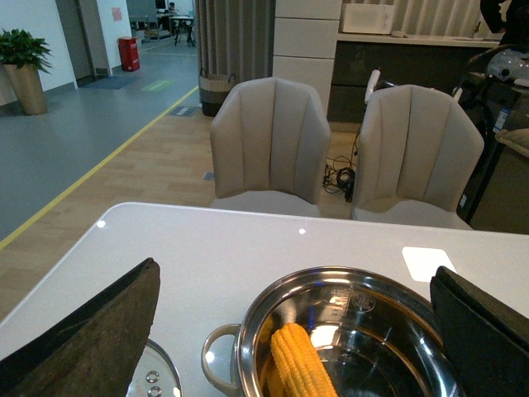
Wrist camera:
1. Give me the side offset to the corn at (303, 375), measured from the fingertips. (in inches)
Close to 1.2 inches to the right.
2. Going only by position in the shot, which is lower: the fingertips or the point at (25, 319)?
In the shot, the point at (25, 319) appears lower than the fingertips.
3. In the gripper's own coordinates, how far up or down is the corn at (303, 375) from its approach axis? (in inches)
It's 9.6 inches down in the gripper's frame.
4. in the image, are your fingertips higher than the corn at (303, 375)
Yes.
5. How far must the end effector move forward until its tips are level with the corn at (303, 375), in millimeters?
About 121 millimeters along the axis.
